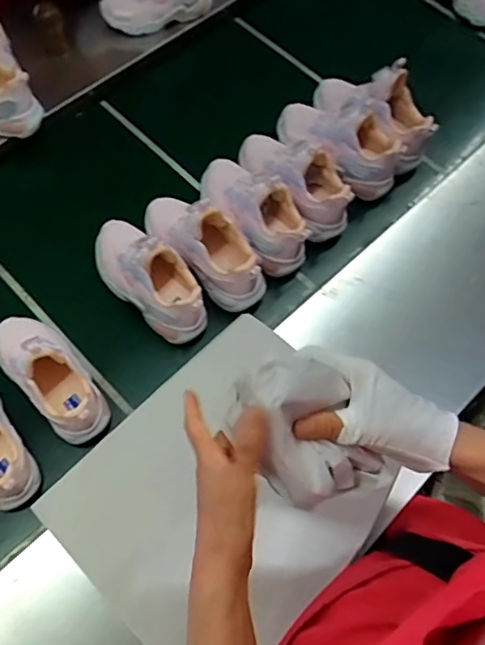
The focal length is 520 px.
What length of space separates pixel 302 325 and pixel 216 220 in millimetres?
179

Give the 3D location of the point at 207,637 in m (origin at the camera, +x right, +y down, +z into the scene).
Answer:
(-0.022, 0.201, 0.311)

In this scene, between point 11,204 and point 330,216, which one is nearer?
point 330,216

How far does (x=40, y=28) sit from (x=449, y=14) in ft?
2.367

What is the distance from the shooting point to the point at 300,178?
29.60 inches

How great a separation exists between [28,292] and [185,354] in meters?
0.238

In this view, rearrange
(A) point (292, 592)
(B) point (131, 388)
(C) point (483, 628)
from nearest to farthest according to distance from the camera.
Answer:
1. (C) point (483, 628)
2. (A) point (292, 592)
3. (B) point (131, 388)

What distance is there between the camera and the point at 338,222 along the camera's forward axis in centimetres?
77.5

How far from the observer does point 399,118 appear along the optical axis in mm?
865

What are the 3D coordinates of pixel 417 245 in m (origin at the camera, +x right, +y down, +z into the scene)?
(0.242, -0.104, 0.779)

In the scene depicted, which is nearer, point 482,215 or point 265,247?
point 265,247

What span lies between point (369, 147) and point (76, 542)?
0.698 m

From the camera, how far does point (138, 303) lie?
0.680m

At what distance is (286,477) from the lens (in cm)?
36.4

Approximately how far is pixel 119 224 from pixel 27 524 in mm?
414

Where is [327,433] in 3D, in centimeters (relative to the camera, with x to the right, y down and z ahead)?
(6.1, 8.3, 38.1)

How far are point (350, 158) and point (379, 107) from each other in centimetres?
8.5

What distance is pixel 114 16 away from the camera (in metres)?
0.894

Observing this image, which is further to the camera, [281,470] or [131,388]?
[131,388]

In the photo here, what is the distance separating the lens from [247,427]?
1.103ft

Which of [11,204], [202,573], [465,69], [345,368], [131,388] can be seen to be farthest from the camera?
[465,69]

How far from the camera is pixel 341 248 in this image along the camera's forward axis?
2.719 ft

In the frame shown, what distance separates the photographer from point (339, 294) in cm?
73.3
